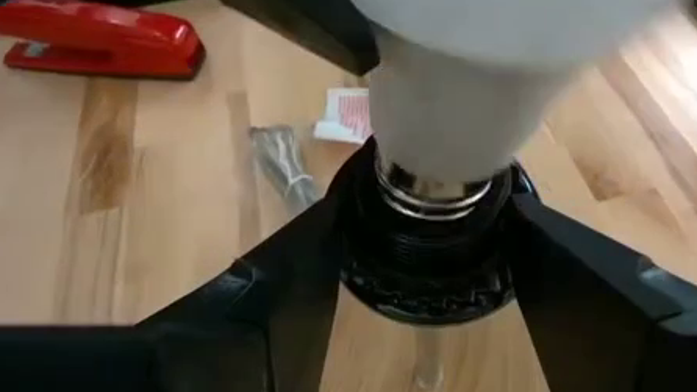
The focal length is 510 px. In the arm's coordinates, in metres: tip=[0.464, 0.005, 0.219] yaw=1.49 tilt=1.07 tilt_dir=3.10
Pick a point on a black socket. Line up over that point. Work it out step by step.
Black socket: at (428, 253)
Where the gripper would land: (441, 217)
Offset right in the image ≈ -0.003 m
Offset up in the image ≈ -0.008 m
Image right, in the arm's axes = (cos(yaw), sin(yaw)) = (cos(1.49), sin(1.49)) = (0.081, 0.997)
Image up, in the arm's axes = (-sin(yaw), cos(yaw)) = (-0.997, 0.081)
Move = offset right × image right + offset up × image up = -0.003 × (0.081, 0.997) + (-0.008) × (-0.997, 0.081) = (0.008, -0.004) m
Target = tip + move = (0.464, 0.005) + (0.008, -0.004) = (0.472, 0.001) m
Length of the move = √(0.008² + (-0.004)²) = 0.009 m
Lined up to begin with (within 0.02 m)? 0.009 < 0.02, so yes
